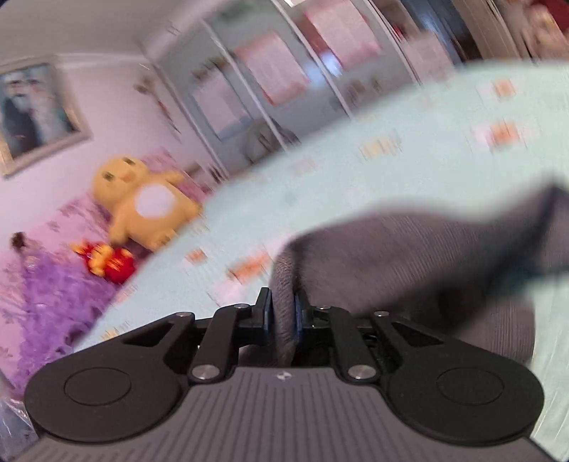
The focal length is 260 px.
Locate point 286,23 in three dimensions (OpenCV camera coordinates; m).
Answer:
(0.003, -1.811, 1.780)

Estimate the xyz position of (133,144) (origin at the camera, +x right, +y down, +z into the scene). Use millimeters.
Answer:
(-1188, -687, 1741)

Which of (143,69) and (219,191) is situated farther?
(143,69)

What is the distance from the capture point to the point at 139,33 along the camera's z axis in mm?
1914

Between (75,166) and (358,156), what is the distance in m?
1.654

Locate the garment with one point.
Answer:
[408, 256]

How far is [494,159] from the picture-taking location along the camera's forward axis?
290 millimetres

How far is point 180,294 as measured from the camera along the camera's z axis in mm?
549

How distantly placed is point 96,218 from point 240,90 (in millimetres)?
1724

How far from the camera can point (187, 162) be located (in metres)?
2.232

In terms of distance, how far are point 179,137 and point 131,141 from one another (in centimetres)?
57.4

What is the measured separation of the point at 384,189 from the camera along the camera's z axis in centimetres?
42.0

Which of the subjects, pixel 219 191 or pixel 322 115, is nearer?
pixel 219 191

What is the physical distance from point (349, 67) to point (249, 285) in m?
2.177

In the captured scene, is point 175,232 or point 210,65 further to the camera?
point 210,65

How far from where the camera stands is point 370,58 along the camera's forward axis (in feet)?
5.912

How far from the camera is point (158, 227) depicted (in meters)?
1.206

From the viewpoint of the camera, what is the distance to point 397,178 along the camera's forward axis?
1.394 ft
